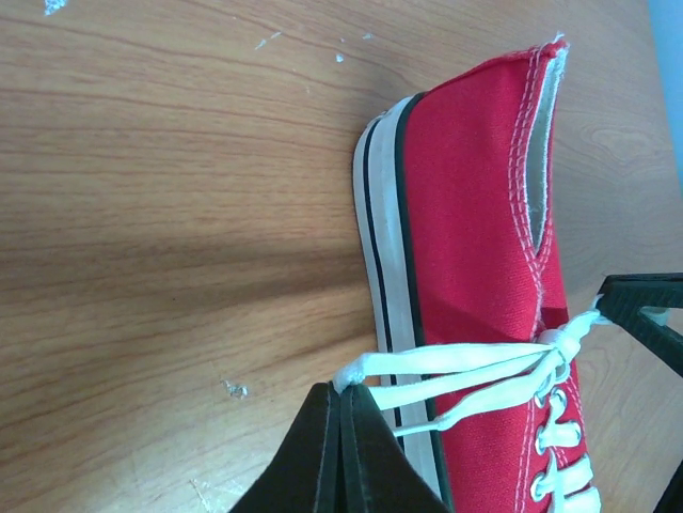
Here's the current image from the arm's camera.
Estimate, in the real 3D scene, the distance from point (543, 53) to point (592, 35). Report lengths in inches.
13.8 inches
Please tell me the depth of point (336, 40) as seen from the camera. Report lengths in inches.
6.9 inches
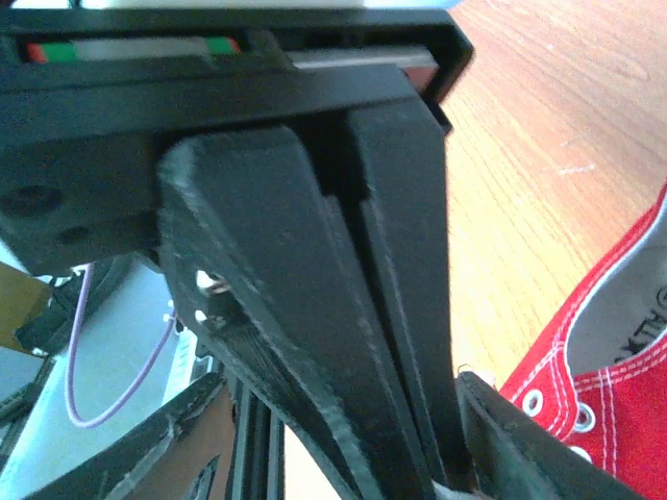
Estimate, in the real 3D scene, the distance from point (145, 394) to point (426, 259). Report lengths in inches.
18.5 inches
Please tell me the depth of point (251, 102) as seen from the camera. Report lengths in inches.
2.4 inches
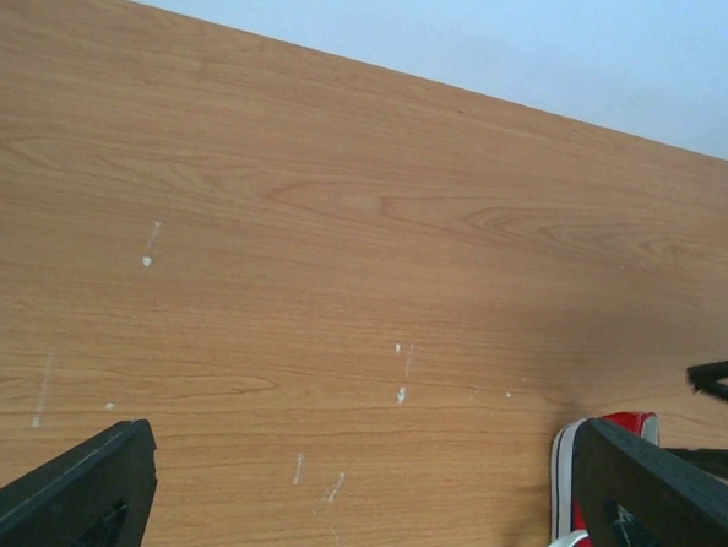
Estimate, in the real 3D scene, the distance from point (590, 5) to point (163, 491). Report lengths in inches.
23.4 inches
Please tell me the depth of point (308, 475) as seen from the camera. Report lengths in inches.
12.8 inches
